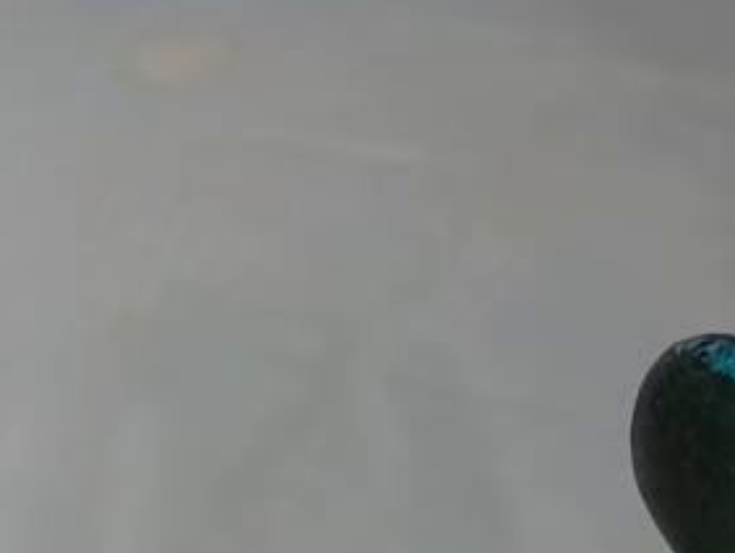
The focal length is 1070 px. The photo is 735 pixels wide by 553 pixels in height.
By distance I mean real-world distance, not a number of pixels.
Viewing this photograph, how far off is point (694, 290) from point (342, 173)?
0.420ft

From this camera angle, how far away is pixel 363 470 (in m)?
0.263

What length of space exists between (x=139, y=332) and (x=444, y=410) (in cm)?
9.4

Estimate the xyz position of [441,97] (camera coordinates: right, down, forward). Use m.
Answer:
(0.029, -0.071, 0.430)

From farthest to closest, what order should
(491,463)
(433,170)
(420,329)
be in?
(433,170), (420,329), (491,463)

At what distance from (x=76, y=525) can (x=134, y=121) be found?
8.36 inches

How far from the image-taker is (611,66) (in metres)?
0.451

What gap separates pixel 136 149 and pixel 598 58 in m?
0.196

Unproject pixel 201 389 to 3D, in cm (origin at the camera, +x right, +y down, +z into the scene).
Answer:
(-4.6, 3.1, 28.9)

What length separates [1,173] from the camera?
39.1 cm

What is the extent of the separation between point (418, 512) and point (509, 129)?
195 mm

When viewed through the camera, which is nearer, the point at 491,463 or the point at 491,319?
the point at 491,463

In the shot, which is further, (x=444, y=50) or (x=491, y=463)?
(x=444, y=50)

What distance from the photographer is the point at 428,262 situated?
336 millimetres

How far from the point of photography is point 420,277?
0.329 meters

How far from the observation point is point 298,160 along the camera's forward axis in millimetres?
391

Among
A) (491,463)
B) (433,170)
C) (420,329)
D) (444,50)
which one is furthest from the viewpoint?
(444,50)

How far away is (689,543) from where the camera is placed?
0.099 m

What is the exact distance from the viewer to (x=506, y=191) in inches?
14.58

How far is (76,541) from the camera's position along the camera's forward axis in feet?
0.807

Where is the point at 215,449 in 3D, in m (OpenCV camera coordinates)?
(-0.039, 0.045, 0.270)

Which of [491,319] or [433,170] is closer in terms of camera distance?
[491,319]

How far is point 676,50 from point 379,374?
0.796 ft
